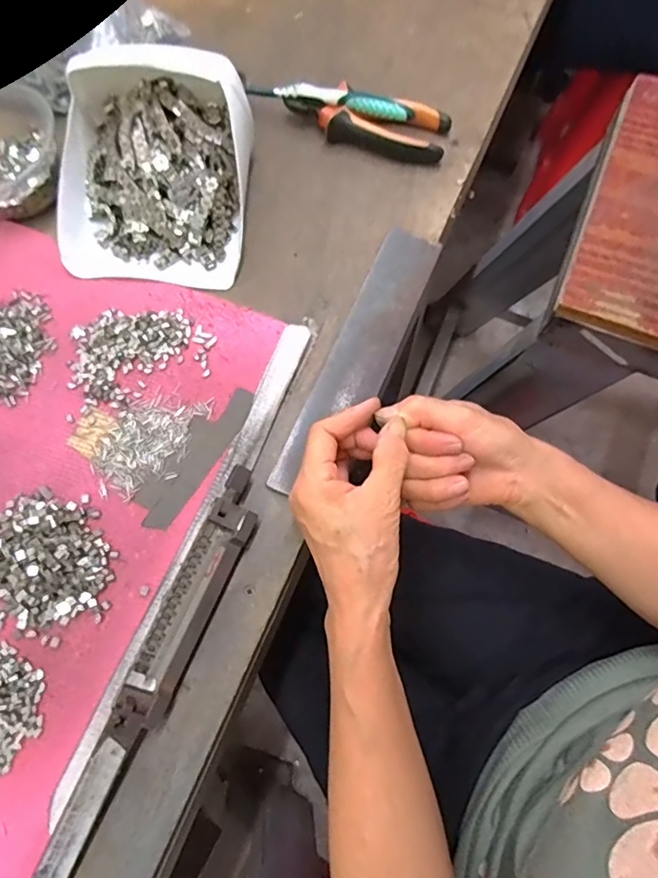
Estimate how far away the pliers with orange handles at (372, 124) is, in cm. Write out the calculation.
Edges: (276, 90), (443, 136)
Physical size ≈ 16.1 cm
Apparent size = sqrt((443 - 276)^2 + (136 - 90)^2) = 173 px
Focal length ≈ 510 px
Distance from the camera = focal length * physical size / apparent size = 510 * 16.1 / 173 = 47.5 cm
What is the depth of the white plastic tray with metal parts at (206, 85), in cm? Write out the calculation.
Edges: (154, 44), (154, 281)
Physical size ≈ 19.5 cm
Apparent size = 281 - 44 = 237 px
Distance from the camera = focal length * physical size / apparent size = 510 * 19.5 / 237 = 42.0 cm
